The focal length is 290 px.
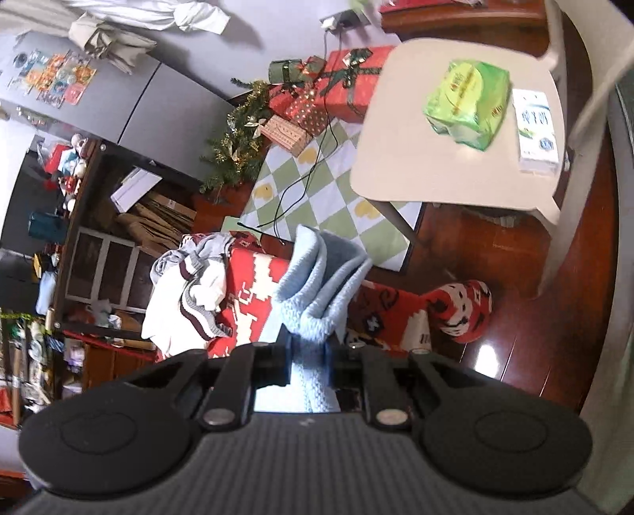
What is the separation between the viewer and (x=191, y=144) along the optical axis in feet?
5.00

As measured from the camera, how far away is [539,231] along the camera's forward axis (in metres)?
0.68

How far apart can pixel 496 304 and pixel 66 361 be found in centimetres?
215.1

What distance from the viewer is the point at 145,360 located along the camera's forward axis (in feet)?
5.14

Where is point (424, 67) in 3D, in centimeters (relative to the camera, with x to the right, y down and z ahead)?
(21.1, -35.6, 42.1)

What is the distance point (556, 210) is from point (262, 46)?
142.9cm

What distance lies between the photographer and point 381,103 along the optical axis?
486mm

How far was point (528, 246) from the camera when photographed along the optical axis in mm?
700

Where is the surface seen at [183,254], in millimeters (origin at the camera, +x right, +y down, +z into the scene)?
(-258, -19, 573)

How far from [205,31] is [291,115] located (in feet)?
2.17

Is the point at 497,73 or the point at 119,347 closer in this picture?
the point at 497,73

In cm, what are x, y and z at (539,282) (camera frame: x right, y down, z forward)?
(66.9, 5.5, 66.1)

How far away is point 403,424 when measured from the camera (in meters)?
0.05

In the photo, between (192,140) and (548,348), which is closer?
(548,348)

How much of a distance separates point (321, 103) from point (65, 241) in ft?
4.41

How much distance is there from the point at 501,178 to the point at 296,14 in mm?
1110

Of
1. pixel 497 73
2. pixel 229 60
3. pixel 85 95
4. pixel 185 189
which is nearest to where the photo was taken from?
pixel 497 73

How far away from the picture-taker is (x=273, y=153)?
140.3 cm

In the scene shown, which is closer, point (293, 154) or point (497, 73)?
point (497, 73)

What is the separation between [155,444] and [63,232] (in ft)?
5.21

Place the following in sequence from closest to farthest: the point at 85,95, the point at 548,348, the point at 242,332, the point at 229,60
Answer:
the point at 242,332, the point at 548,348, the point at 85,95, the point at 229,60

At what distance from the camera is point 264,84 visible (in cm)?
145.3

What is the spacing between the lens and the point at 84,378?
1.31 meters
